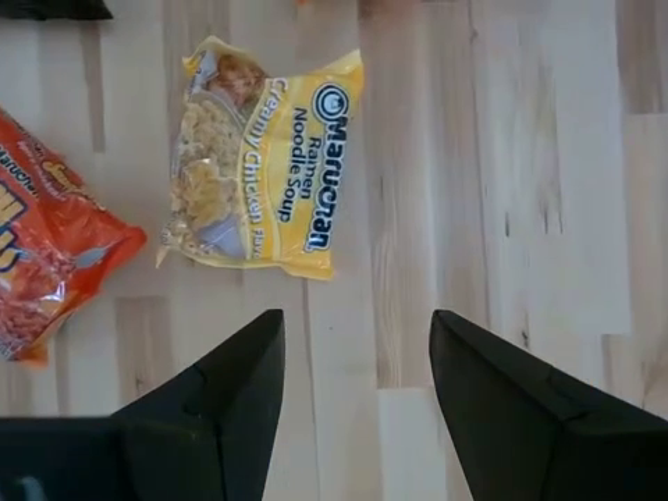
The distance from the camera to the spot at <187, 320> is 0.306 m.
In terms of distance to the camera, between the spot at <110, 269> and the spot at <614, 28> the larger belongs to the spot at <614, 28>.
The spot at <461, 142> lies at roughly 0.309 m from the camera.
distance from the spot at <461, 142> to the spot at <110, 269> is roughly 0.240 m
